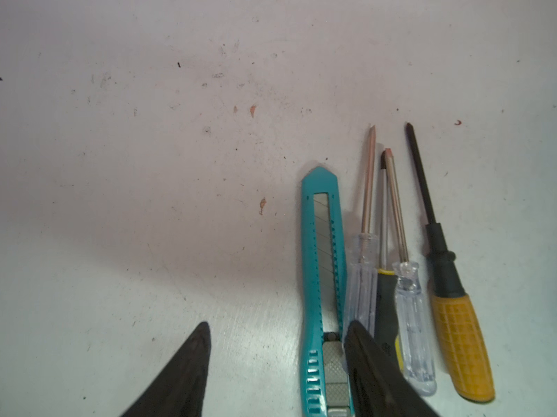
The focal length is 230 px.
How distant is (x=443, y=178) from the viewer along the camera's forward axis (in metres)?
0.162

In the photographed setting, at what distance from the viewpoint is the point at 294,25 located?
16.9 centimetres

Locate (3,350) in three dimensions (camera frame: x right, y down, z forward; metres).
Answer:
(-0.187, 0.090, 0.157)

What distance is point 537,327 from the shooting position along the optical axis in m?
0.157

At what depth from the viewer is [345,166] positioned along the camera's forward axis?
16.3 centimetres

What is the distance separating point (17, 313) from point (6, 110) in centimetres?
13.6

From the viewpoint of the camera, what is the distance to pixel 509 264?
159 mm

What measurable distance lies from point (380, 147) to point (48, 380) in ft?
0.887

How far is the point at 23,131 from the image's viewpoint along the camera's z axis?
0.166 metres

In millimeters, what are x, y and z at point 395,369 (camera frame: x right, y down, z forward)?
(35, 45, 70)

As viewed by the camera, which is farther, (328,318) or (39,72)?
(39,72)

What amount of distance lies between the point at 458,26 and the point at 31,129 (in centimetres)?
31.8

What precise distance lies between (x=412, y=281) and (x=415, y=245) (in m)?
0.024

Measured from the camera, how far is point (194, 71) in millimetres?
168

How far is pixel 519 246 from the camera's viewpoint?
0.160m

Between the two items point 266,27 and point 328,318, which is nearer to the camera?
point 328,318

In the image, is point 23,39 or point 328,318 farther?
point 23,39

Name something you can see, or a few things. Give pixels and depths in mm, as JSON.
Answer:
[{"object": "teal utility knife", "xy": [320, 270], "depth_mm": 151}]
